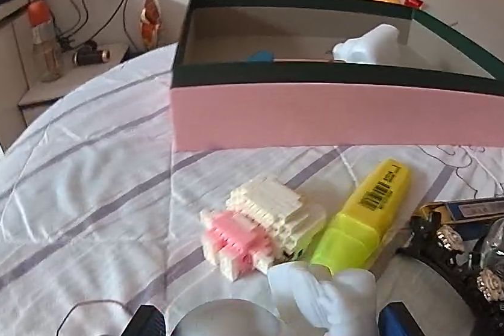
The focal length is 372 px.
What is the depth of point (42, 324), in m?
0.134
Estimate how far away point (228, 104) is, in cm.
21.6
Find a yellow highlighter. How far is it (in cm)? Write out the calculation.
Location: (367, 215)
Edge pixels: (343, 205), (389, 230)
Span in the image = √((389 - 343)² + (230 - 205)²) = 52 px
Real span ≈ 2.6 cm
Distance = focal length × real span / span in the image = 372 × 2.6 / 52 = 18.6 cm
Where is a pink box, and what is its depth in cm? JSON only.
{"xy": [349, 116], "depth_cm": 23.2}
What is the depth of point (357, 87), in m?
0.219
